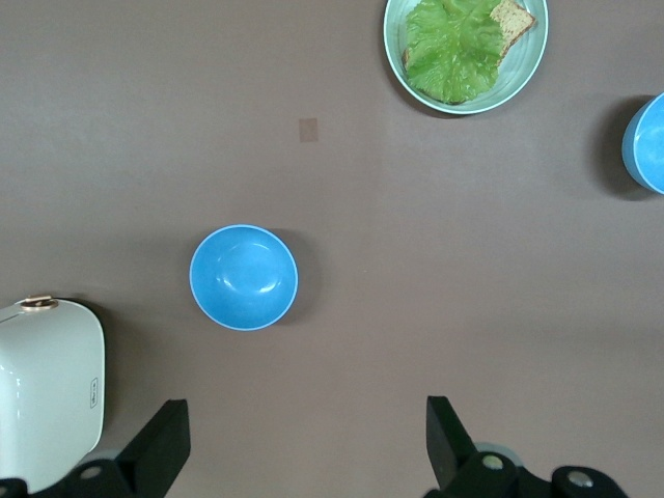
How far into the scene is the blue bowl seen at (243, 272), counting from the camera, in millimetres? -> 545
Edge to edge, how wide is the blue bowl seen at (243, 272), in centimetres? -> 13.4
